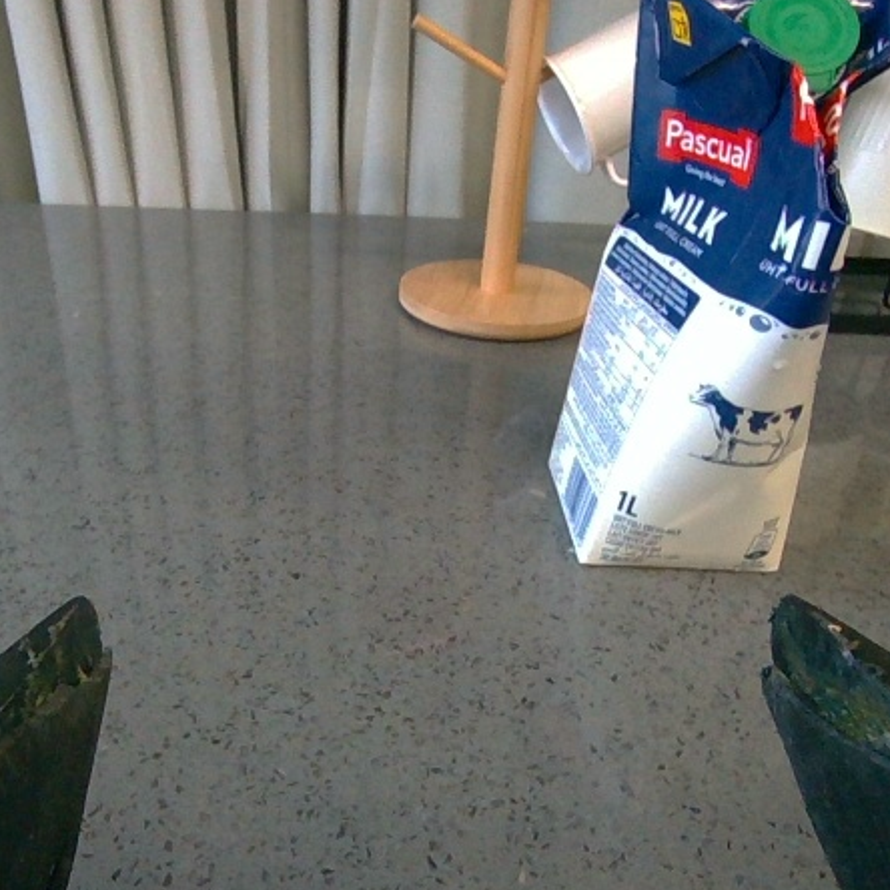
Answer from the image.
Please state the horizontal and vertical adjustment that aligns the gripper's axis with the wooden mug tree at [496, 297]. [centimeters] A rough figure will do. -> You'd move 8 centimeters right and 11 centimeters down.
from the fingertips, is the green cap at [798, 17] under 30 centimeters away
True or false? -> true
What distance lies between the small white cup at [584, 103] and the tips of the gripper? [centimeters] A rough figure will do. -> About 41 centimeters straight-line.
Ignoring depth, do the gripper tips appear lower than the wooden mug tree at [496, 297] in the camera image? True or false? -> True.
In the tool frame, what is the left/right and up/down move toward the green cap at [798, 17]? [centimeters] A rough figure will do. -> Shift 11 centimeters right and 6 centimeters up.
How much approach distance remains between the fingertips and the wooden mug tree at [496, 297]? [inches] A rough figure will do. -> Looks like 16 inches.
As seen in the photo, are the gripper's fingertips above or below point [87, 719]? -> The gripper's fingertips appear above point [87, 719] in the photo.
